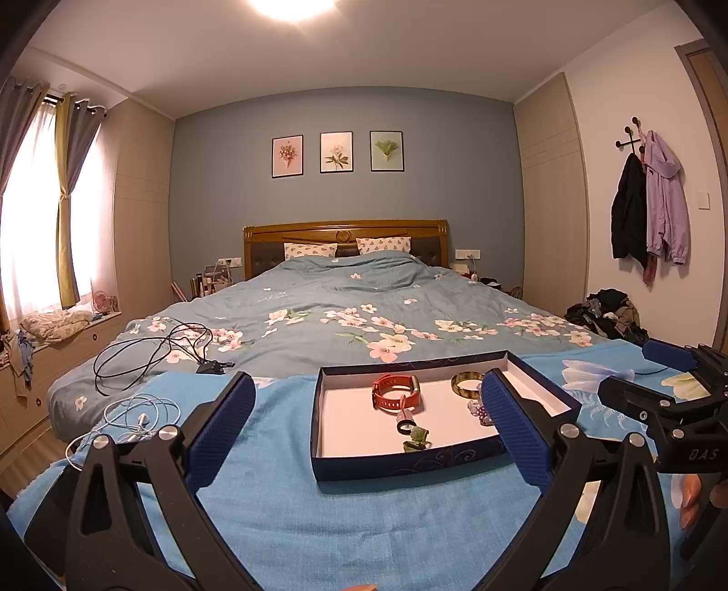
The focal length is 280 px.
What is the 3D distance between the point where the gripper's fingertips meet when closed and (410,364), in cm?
28.1

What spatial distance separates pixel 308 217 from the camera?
7.787 feet

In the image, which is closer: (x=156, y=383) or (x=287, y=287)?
(x=156, y=383)

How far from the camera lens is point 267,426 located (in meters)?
0.284

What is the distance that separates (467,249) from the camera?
246.5cm

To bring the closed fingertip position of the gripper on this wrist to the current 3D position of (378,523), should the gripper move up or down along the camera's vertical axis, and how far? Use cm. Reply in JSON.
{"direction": "down", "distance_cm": 14.3}

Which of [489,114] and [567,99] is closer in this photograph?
[567,99]

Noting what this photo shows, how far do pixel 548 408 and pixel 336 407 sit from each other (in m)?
0.278

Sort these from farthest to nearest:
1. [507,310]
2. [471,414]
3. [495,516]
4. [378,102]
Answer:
[378,102] → [507,310] → [471,414] → [495,516]

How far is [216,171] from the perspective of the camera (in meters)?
2.250

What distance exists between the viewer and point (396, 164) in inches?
90.72

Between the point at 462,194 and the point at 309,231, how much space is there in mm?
1420

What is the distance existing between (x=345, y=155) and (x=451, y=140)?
1.001 meters

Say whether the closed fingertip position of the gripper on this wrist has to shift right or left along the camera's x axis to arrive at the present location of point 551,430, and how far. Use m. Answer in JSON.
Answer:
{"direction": "right", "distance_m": 0.056}

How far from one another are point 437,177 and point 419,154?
10.74 inches

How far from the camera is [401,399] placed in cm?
31.6

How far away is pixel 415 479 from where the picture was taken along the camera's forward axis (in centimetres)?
21.1

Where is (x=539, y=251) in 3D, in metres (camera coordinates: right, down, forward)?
(1.589, -0.389, 2.218)

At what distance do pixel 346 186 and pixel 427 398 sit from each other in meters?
2.271

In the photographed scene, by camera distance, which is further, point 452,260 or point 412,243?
point 452,260

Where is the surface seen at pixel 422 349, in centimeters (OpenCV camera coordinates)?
(13.2, 13.5, 65.9)

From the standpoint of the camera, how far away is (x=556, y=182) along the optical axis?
1.831 m

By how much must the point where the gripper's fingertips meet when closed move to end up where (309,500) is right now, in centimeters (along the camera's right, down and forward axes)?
(-4.8, 14.0, 5.5)

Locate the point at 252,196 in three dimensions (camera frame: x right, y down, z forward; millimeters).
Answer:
(-1051, -889, 2317)

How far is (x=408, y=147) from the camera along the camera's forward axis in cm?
227.6

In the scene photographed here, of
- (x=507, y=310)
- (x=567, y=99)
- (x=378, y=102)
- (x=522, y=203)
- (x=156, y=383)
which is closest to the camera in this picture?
(x=156, y=383)

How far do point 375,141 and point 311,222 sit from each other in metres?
0.934
